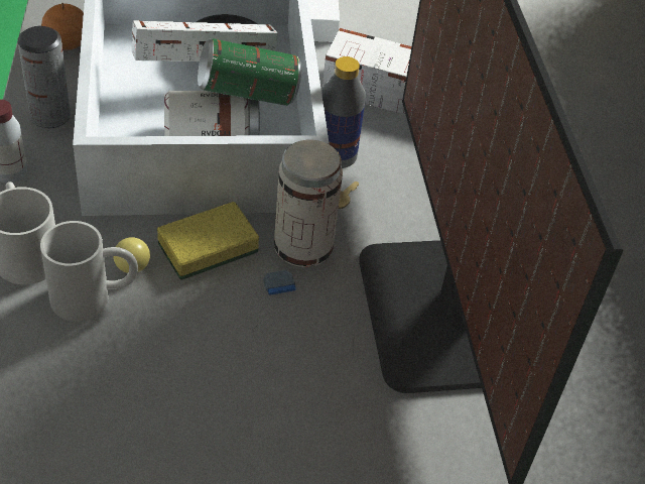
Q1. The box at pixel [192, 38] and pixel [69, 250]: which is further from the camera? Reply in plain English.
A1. Ranking the box at pixel [192, 38] and pixel [69, 250] by depth, the farther comes out as the box at pixel [192, 38].

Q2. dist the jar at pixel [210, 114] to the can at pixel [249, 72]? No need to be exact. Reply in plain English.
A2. The distance of the jar at pixel [210, 114] from the can at pixel [249, 72] is about 8 cm.

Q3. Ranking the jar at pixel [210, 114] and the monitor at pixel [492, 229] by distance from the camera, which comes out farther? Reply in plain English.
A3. Of the jar at pixel [210, 114] and the monitor at pixel [492, 229], the more remote from the camera is the jar.

